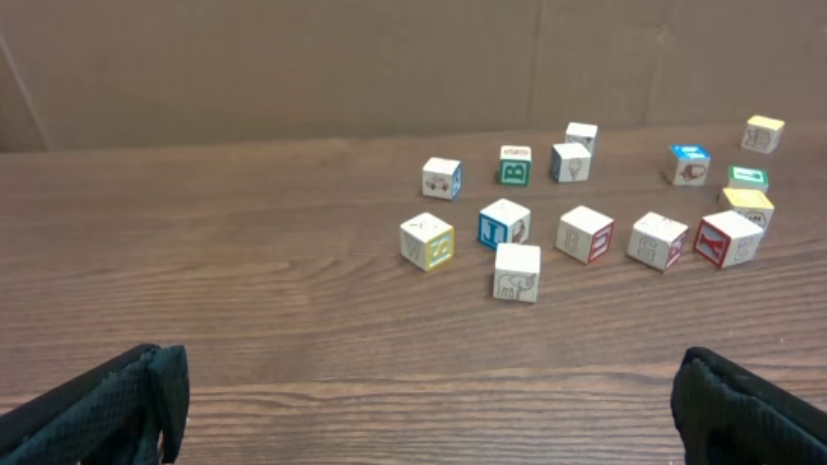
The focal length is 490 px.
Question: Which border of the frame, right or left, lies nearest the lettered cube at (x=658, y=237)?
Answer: right

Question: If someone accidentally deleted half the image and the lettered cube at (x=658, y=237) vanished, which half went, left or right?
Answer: right

